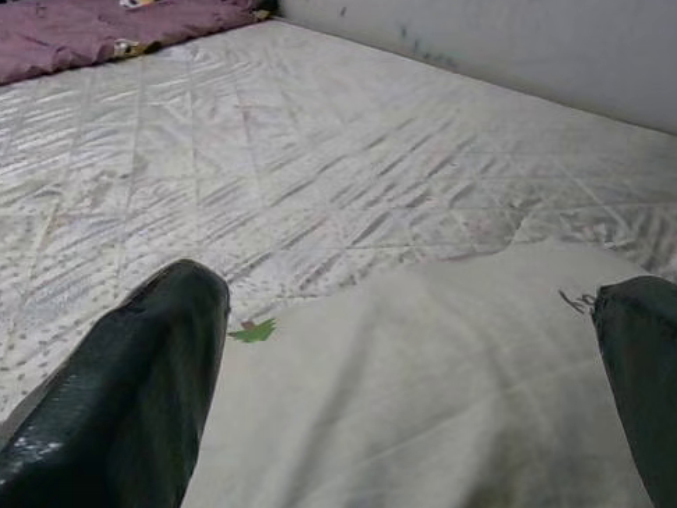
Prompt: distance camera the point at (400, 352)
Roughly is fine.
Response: 41 cm

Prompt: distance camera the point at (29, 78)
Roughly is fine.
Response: 119 cm

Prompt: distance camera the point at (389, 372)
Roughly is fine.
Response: 39 cm

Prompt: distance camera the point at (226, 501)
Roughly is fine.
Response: 33 cm

